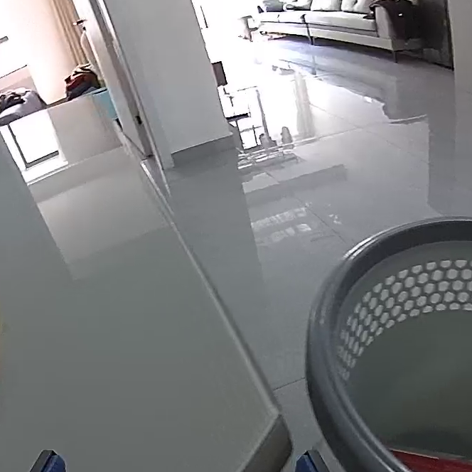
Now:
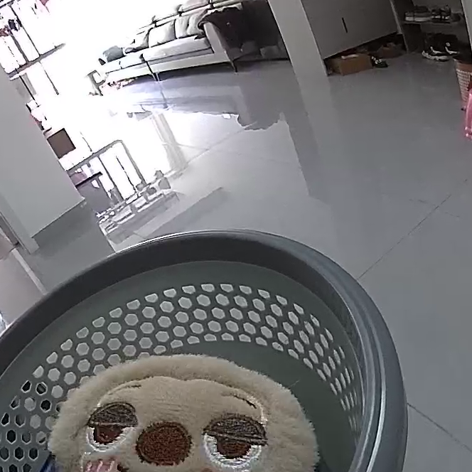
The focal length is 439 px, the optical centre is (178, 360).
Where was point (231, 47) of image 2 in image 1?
[397, 38]
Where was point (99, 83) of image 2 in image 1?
[252, 29]
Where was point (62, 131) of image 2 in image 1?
[219, 64]
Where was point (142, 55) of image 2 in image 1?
[303, 15]
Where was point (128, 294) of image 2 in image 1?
[461, 253]
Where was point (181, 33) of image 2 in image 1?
[348, 7]
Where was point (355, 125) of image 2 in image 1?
out of view
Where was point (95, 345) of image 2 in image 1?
[418, 283]
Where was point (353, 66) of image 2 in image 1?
out of view
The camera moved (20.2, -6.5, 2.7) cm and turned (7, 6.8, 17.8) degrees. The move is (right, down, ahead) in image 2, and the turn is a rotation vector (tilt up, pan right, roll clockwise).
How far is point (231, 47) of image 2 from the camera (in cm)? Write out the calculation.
In image 1: (397, 38)
Lens distortion: too large to triangulate
Depth by eye ≈ 344.6 cm
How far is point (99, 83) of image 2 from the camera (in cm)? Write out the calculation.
In image 1: (252, 29)
Lens distortion: too large to triangulate
Depth by eye ≈ 552.2 cm
